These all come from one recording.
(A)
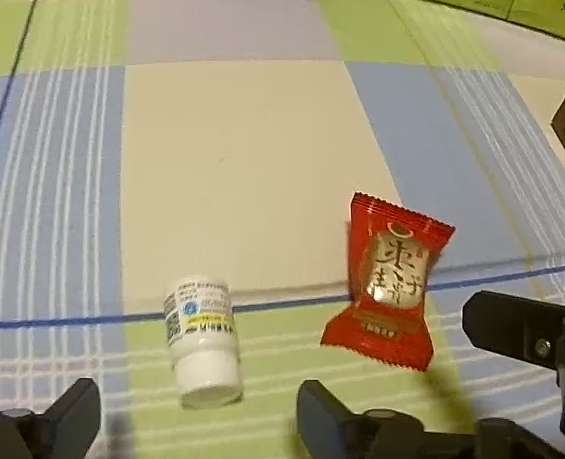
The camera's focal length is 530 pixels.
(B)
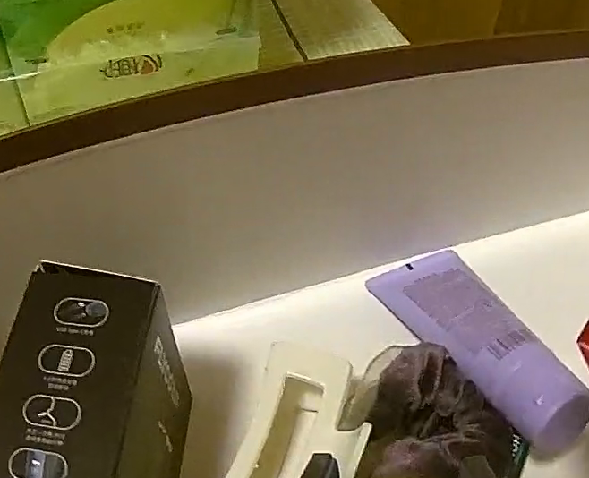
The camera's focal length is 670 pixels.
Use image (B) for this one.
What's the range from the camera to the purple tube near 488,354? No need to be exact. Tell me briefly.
About 0.22 meters.
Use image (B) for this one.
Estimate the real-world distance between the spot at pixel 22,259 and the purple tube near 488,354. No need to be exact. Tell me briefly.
Approximately 0.16 meters.
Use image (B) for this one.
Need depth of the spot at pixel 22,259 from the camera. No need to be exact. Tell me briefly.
0.21 meters or so.
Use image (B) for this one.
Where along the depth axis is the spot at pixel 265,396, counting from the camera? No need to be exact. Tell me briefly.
About 0.23 meters.
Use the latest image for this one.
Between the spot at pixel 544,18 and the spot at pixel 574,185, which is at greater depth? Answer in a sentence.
The spot at pixel 544,18 is deeper.
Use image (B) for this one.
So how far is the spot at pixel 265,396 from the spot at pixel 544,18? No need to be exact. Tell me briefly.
Around 0.68 meters.
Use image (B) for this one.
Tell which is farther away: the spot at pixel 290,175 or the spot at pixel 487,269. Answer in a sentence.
I'd go with the spot at pixel 487,269.
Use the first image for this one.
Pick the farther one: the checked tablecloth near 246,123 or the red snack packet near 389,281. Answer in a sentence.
The checked tablecloth is deeper.
